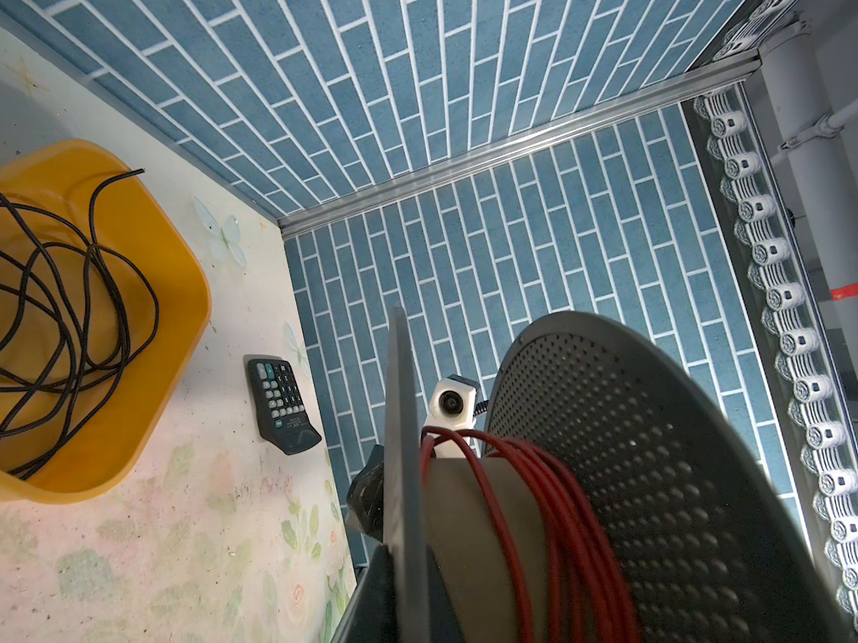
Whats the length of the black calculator 5.7 inches
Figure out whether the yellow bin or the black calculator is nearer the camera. the yellow bin
